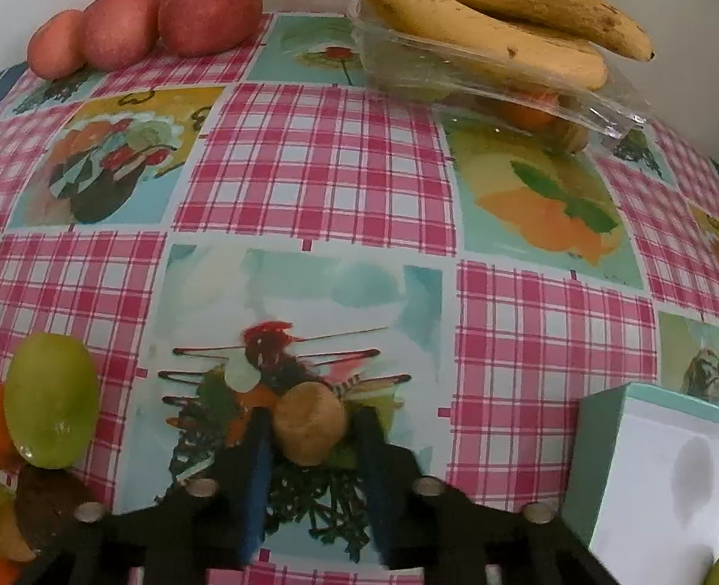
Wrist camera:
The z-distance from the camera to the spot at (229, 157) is 165 mm.
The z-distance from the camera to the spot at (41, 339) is 91 mm.
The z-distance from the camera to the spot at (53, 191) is 150 mm.
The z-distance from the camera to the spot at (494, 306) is 145 mm.
